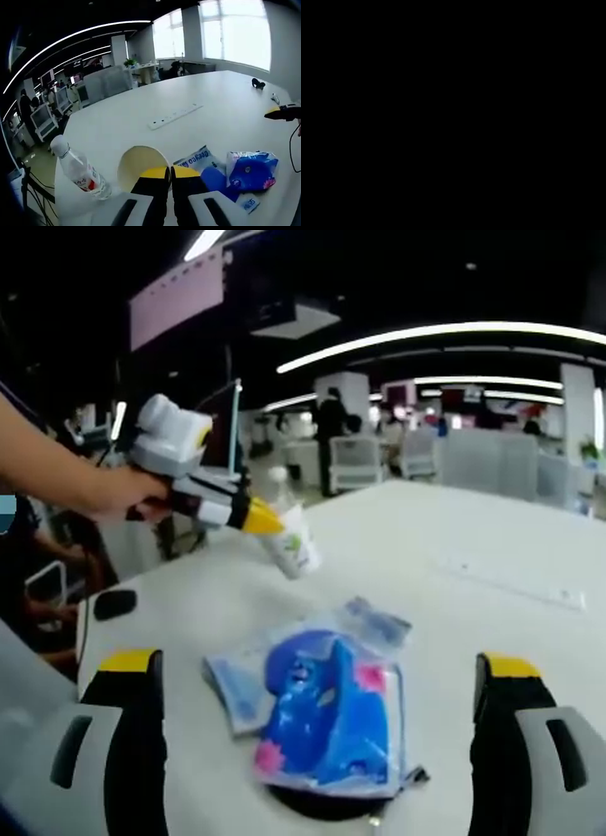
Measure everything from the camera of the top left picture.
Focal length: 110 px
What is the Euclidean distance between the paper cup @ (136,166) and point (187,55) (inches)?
roughly 129.3 inches
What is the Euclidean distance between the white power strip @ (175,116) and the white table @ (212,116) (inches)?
roughly 6.2 inches
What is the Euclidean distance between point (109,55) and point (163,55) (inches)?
roughly 130.1 inches
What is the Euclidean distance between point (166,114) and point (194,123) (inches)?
roughly 5.2 inches
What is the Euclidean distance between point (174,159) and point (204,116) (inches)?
roughly 9.6 inches
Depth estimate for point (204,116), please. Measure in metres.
roughly 0.414 metres
